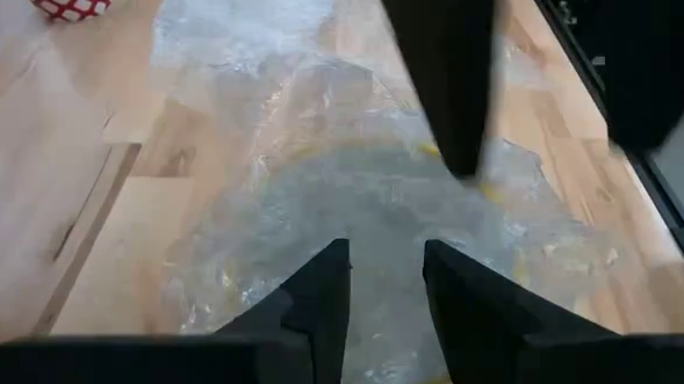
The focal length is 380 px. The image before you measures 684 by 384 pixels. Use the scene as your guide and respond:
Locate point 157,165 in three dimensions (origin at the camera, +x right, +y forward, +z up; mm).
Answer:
(-114, 235, 16)

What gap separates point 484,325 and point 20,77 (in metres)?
0.357

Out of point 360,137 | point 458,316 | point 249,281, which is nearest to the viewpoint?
point 458,316

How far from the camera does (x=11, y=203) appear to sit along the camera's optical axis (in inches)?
8.64

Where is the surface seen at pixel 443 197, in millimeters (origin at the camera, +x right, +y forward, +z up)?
(59, 219, -3)

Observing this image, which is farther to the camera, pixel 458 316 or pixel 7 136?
pixel 7 136

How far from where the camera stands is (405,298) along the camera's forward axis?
0.606ft

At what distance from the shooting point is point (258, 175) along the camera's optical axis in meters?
0.230

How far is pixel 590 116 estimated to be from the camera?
254mm

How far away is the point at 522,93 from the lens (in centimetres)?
26.8

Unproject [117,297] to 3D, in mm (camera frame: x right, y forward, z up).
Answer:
(-110, 187, -52)

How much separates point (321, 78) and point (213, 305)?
17.6cm

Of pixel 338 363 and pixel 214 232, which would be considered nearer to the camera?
pixel 338 363

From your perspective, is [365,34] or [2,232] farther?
[365,34]

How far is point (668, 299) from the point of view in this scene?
0.180 meters

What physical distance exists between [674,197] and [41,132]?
40.1cm

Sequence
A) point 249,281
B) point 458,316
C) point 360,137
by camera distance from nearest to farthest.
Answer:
point 458,316 < point 249,281 < point 360,137

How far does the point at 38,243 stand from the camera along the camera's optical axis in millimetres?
205

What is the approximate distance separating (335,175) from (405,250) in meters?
0.063

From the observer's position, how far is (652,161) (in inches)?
9.19

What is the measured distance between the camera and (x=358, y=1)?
0.340 meters

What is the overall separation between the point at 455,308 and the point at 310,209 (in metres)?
0.143

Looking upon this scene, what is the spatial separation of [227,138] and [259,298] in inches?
4.40
